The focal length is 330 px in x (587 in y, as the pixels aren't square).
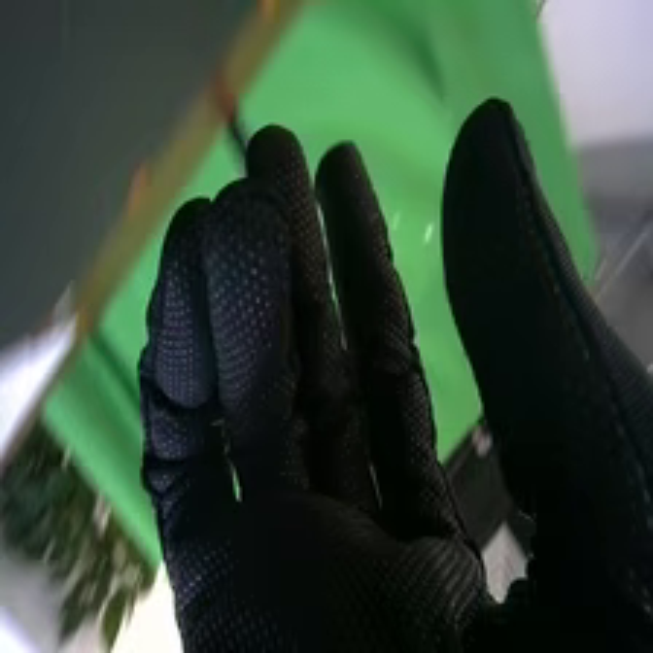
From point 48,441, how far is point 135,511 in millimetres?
1662

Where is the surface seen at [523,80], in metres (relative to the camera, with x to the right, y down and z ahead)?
(0.725, -0.515, 1.222)

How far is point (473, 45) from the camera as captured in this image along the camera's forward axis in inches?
46.68

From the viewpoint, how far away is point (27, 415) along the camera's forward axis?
377mm

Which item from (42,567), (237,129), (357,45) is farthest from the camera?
(42,567)

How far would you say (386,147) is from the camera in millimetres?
1218

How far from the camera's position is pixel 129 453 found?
131.7cm

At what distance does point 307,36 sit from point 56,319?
3.327 feet

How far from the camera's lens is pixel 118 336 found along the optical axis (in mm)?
1272

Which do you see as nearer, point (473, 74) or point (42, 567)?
point (473, 74)

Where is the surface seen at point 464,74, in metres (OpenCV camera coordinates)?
(0.498, -0.517, 1.202)

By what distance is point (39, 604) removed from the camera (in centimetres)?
241.0

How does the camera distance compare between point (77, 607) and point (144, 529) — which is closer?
point (144, 529)

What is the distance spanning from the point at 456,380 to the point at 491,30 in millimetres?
764

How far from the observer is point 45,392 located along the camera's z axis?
39.0 cm

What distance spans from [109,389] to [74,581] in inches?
74.39

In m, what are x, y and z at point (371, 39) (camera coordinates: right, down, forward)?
(0.148, -0.564, 1.153)

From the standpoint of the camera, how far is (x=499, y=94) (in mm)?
1226

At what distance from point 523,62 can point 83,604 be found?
3430 mm

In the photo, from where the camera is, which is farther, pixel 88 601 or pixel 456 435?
pixel 88 601

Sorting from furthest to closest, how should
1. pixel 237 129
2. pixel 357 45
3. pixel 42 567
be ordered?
pixel 42 567, pixel 357 45, pixel 237 129

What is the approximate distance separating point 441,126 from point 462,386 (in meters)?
0.609

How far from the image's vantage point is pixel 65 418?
125.1cm
